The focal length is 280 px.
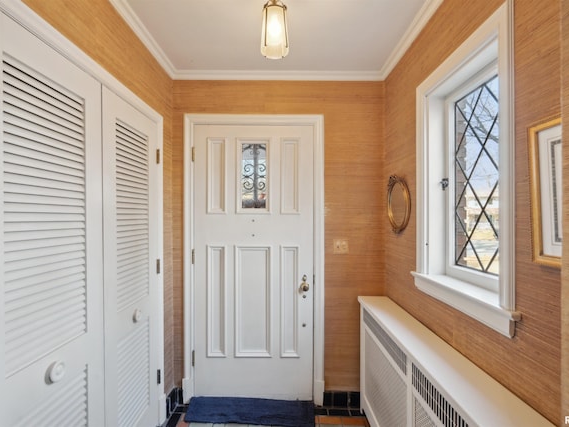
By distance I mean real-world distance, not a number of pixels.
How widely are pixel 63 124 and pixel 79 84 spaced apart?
0.19 meters

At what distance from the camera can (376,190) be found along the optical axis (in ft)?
6.65

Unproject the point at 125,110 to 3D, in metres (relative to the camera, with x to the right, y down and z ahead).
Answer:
(-0.80, -0.52, 1.38)

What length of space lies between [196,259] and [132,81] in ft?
3.90

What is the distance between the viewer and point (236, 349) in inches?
79.7

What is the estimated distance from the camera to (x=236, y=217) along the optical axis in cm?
201

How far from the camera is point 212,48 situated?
5.55ft

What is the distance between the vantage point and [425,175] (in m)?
1.47

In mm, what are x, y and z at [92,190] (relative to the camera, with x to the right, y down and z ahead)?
(-797, -95, 1127)

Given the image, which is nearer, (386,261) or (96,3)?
(96,3)

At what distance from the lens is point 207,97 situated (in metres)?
1.99

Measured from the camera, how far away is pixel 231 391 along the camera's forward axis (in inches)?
79.3

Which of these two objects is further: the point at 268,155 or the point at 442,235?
the point at 268,155

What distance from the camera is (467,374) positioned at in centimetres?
103

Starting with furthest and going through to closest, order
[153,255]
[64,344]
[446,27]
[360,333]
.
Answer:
[360,333] > [153,255] > [446,27] > [64,344]

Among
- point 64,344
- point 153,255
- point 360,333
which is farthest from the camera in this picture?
point 360,333

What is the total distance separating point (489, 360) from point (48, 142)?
1721 mm

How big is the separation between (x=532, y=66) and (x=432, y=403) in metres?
1.18

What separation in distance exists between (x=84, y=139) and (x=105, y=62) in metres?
0.41

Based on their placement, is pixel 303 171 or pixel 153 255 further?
pixel 303 171

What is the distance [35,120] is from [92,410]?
1.14m

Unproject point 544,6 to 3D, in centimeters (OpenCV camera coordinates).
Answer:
(73, -58, 80)

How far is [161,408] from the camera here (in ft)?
5.79
